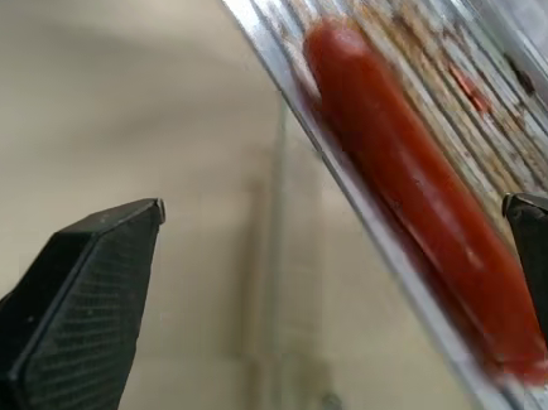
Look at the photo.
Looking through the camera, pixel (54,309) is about 2.5 inches away.
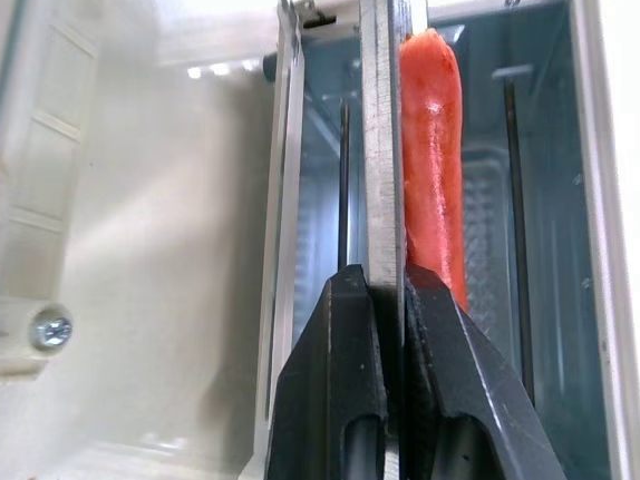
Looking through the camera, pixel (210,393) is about 9.9 inches away.
